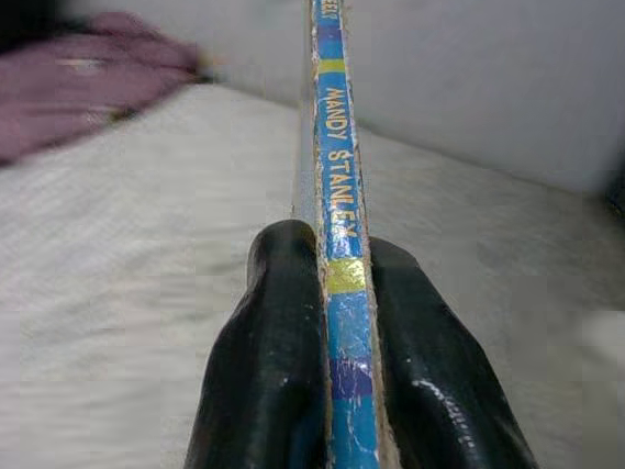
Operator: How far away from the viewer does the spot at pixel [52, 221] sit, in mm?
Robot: approx. 691mm
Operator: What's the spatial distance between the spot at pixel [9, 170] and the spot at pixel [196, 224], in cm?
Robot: approx. 35.4cm
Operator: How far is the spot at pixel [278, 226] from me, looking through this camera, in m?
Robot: approx. 0.092m
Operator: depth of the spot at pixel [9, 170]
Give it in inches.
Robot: approx. 30.9in
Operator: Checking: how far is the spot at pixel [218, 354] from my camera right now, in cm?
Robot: approx. 6.6cm
